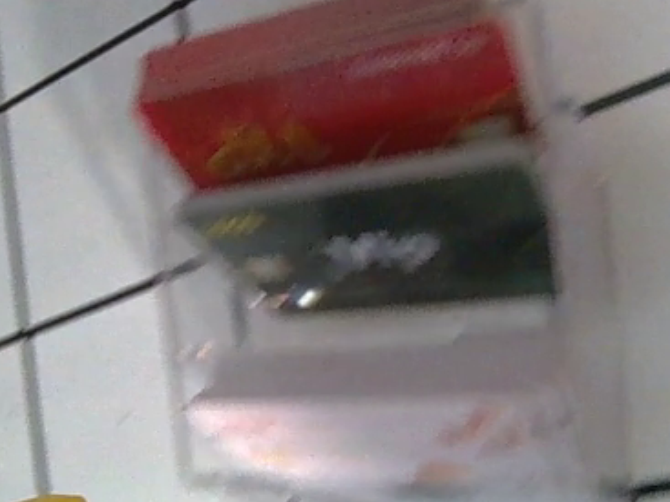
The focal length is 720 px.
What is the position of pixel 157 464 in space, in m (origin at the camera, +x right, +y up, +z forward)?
(-0.061, -0.073, 0.248)

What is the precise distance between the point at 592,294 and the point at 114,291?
0.173 meters

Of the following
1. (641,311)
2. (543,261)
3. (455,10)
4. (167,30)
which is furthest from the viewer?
(167,30)

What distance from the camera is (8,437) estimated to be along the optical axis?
0.284 metres

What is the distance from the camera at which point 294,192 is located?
15.7 cm

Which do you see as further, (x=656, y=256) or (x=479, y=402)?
(x=656, y=256)

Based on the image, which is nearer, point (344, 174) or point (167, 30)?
point (344, 174)

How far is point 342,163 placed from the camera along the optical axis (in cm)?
16.5

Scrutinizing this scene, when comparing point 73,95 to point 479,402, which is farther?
point 73,95

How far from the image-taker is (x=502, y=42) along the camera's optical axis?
0.135 meters

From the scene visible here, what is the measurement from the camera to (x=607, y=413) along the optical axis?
0.170 meters

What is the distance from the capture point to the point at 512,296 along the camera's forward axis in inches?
6.88

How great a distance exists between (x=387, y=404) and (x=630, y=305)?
2.90 inches

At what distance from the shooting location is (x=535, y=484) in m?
0.161

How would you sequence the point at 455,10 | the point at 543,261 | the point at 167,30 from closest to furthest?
1. the point at 455,10
2. the point at 543,261
3. the point at 167,30

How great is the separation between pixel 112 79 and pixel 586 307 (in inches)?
8.03

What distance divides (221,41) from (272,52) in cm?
1.5

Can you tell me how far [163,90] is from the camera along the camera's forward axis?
16.8 cm

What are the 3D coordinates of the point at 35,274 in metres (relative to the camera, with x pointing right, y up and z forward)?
(-0.119, -0.009, 0.290)

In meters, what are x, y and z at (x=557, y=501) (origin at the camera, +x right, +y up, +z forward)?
(0.053, -0.059, 0.167)

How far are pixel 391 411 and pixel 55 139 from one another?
20.4 centimetres

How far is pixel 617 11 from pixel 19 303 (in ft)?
0.794

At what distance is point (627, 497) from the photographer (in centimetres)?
17.7
